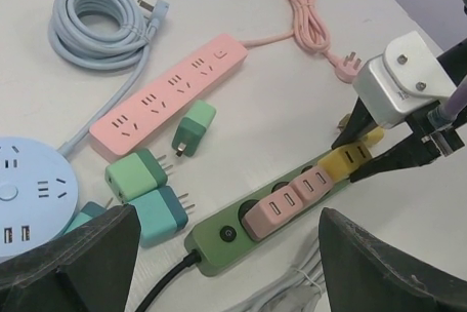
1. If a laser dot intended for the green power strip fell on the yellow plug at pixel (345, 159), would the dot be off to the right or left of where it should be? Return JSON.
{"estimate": "right"}
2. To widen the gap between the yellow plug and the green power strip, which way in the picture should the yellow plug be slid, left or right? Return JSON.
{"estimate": "right"}
